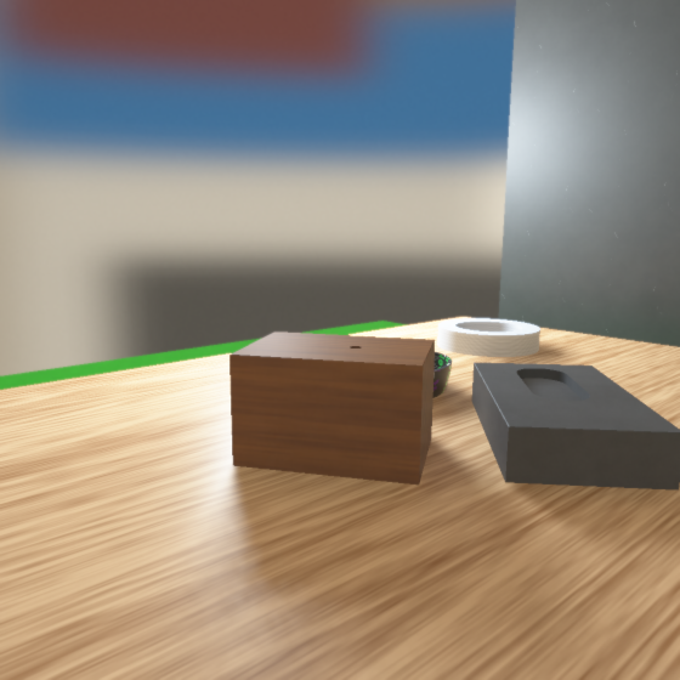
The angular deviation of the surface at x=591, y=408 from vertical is 90 degrees.
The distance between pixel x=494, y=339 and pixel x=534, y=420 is 31.7 centimeters.
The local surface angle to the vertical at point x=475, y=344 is 0 degrees.
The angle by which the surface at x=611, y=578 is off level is 0 degrees.
